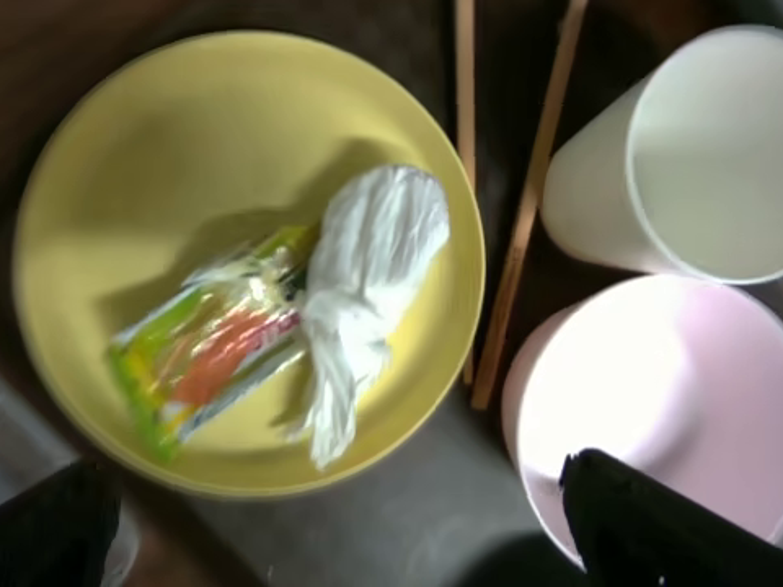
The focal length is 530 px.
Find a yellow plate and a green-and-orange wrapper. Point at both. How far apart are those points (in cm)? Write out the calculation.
Yellow plate: at (176, 170), depth: about 22.5 cm
Green-and-orange wrapper: at (209, 346), depth: about 20.9 cm
Offset in the image plane: about 7.5 cm
Depth offset = 22.5 - 20.9 = 1.6 cm
Total distance = sqrt(offset in the image plane^2 + depth offset^2) = sqrt(7.5^2 + 1.6^2) = 7.7 cm
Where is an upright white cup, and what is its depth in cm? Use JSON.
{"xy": [723, 155], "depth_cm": 18.7}
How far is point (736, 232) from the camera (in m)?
0.174
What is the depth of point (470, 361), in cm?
23.4
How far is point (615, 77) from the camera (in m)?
0.241
